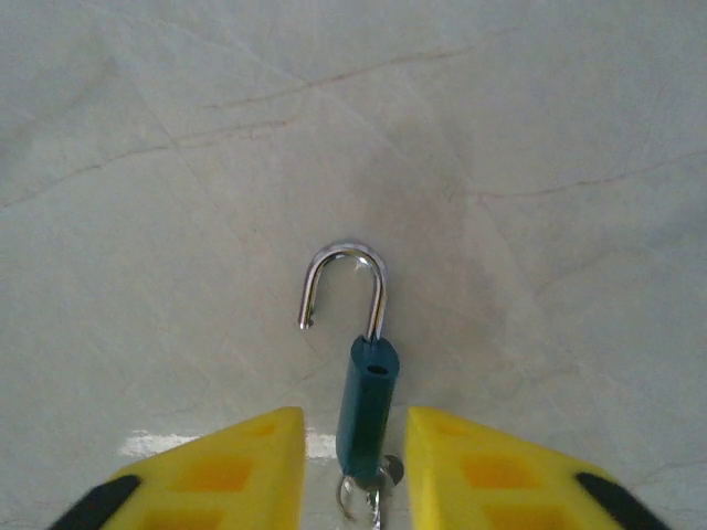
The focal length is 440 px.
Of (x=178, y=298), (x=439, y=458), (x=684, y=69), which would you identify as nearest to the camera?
(x=439, y=458)

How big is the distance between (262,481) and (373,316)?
5.3 centimetres

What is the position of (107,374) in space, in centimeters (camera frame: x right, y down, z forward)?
(-7.0, 3.2, 12.6)

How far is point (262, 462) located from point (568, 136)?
3.64 inches

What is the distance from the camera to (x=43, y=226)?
11.8cm

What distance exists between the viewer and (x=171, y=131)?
4.28 inches

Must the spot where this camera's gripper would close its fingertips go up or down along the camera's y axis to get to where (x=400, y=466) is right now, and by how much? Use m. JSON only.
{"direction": "down", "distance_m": 0.020}

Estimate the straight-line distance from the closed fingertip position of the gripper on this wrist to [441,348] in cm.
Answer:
3.2

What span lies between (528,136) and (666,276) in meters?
0.047

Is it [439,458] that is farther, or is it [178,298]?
[178,298]

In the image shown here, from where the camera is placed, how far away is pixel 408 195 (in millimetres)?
105

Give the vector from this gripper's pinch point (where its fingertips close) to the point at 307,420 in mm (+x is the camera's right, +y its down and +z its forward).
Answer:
(-13, 8, 28)

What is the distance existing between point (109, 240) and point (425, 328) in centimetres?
8.8

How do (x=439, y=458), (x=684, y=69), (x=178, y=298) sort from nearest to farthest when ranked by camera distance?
(x=439, y=458) < (x=684, y=69) < (x=178, y=298)

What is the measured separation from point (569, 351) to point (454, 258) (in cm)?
3.7

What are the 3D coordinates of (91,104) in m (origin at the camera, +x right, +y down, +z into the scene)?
(-0.066, -0.041, 0.110)

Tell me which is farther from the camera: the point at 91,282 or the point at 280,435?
the point at 91,282

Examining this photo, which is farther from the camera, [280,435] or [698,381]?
[698,381]

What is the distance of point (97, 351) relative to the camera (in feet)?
0.408

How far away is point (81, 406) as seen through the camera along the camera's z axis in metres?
0.129

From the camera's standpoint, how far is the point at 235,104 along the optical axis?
105 millimetres

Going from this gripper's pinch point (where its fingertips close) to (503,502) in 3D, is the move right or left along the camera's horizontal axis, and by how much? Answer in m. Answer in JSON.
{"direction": "right", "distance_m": 0.019}

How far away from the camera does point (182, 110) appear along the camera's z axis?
10.7cm

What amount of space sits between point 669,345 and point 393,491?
0.081 metres

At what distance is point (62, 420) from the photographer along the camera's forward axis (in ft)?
0.430

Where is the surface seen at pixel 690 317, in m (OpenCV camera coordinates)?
(0.082, 0.012, 0.102)

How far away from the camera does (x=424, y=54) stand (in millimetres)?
98
